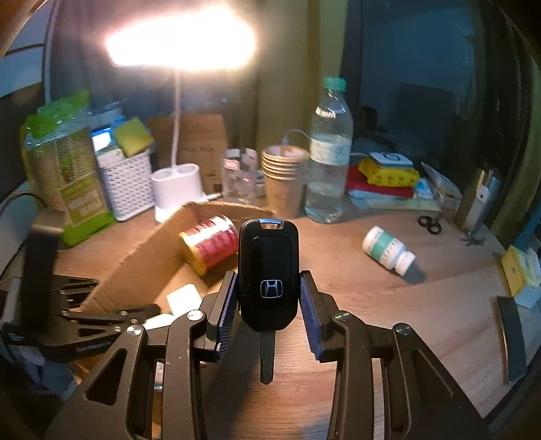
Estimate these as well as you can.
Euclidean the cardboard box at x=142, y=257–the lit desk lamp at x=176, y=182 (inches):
7
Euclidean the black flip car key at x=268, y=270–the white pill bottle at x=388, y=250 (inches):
8
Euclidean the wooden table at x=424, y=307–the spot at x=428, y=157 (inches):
24
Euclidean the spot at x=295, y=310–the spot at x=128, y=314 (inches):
6
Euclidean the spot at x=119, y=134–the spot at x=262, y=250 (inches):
14
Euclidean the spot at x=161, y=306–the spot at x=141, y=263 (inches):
2
